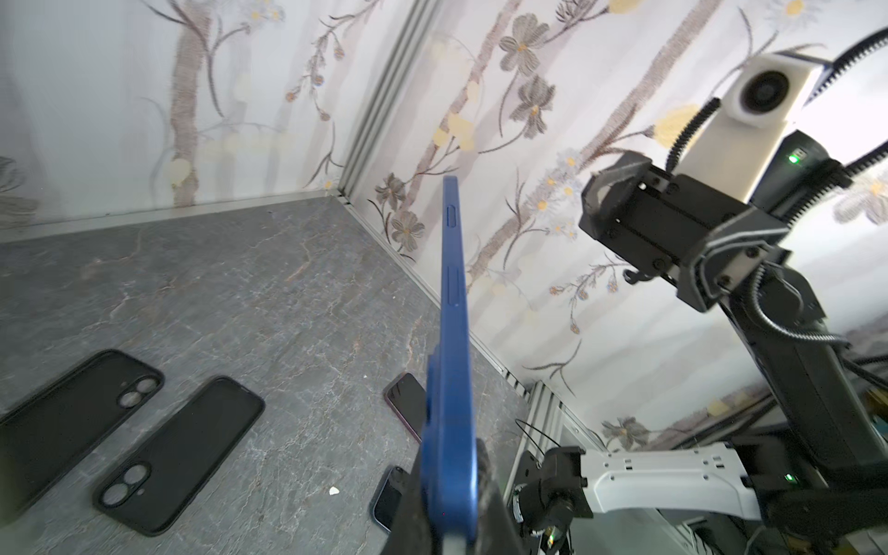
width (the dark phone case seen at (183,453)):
7.7 centimeters
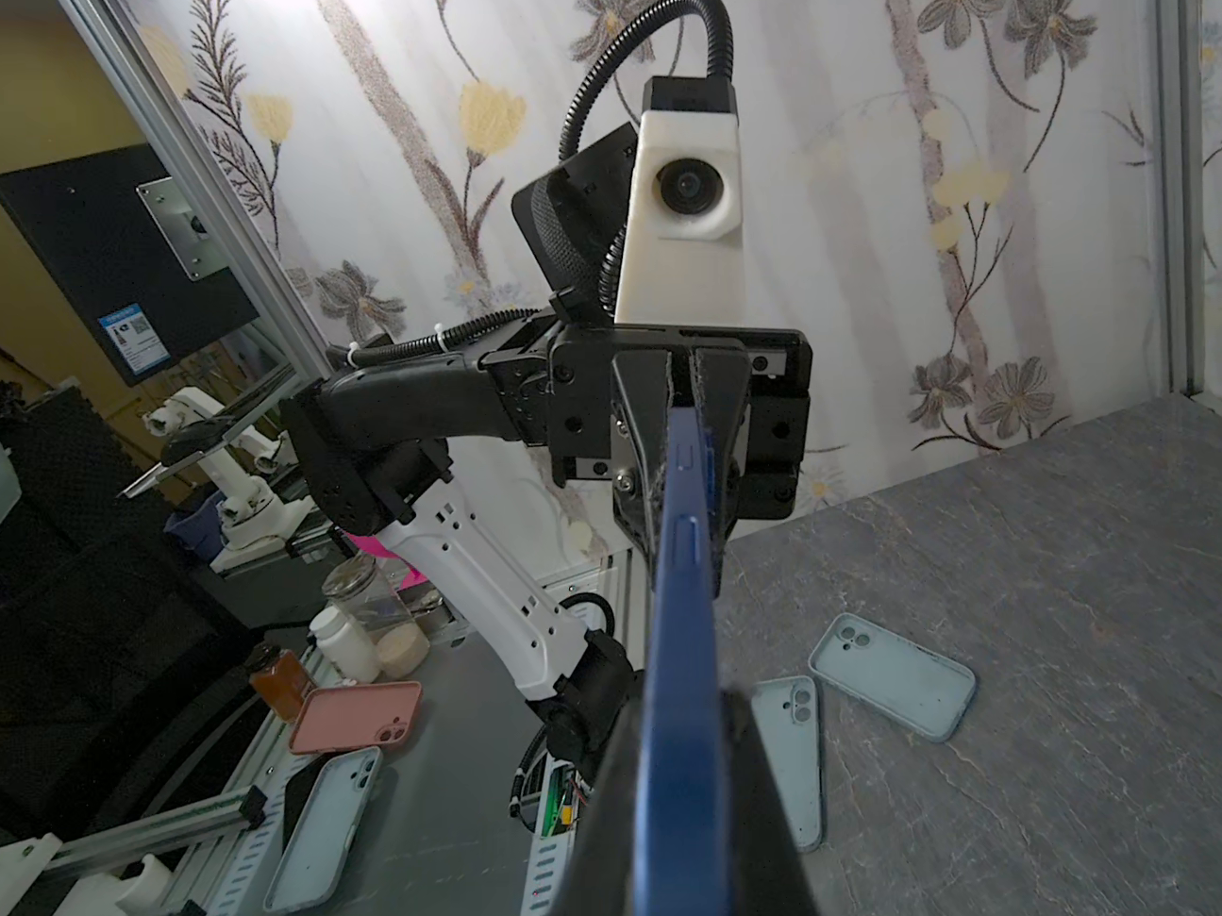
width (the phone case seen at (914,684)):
7.1 centimeters
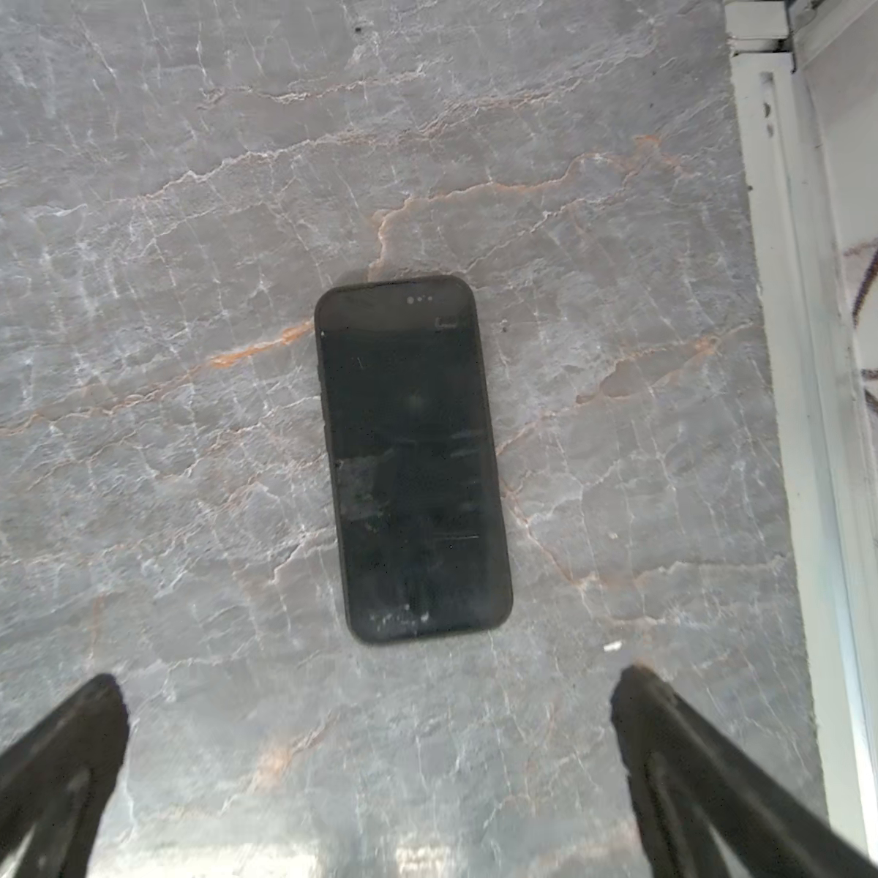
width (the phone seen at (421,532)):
7.3 centimeters
